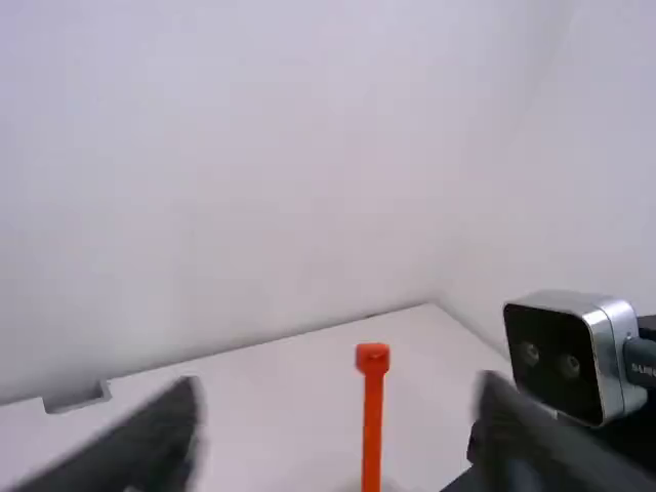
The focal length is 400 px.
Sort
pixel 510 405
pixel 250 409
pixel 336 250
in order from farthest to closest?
1. pixel 336 250
2. pixel 250 409
3. pixel 510 405

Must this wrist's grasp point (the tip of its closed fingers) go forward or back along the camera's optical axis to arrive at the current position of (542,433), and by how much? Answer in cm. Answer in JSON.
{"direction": "back", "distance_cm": 3.0}

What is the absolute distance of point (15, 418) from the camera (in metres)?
0.425

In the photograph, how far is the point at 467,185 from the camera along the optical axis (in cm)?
88.1

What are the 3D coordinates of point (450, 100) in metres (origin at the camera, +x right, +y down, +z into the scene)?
(0.197, -0.259, 0.692)

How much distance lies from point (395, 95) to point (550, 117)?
16.86 inches

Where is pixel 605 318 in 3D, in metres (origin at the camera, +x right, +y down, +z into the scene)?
(0.090, 0.023, 0.134)

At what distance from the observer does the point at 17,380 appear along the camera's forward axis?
1.462 ft

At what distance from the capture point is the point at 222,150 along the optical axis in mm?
467

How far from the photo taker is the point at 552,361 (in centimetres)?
15.1

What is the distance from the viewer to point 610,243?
2.518ft

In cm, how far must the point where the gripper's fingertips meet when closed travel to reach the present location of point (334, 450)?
49.1

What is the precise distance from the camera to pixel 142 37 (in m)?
0.361

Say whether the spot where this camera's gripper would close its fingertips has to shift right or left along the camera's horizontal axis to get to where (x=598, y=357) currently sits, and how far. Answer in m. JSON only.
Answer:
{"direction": "right", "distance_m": 0.088}

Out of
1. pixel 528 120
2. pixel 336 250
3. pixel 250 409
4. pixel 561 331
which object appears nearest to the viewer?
pixel 561 331

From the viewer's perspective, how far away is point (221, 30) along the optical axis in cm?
40.1

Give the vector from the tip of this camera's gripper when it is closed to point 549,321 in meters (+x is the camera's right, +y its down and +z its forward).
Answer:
(0.080, -0.008, 0.055)

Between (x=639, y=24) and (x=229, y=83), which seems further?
(x=639, y=24)

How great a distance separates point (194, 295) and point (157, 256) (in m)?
0.088

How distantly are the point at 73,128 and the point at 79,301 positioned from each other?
19.6cm

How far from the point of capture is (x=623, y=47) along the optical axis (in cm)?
73.8

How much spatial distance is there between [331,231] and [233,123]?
25.8 cm

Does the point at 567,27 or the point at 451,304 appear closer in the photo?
the point at 567,27

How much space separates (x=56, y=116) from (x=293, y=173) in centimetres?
27.6

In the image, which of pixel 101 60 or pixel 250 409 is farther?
pixel 250 409

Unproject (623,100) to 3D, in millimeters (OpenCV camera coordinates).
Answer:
(537, -279, 741)

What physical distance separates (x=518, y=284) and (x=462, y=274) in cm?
13.7
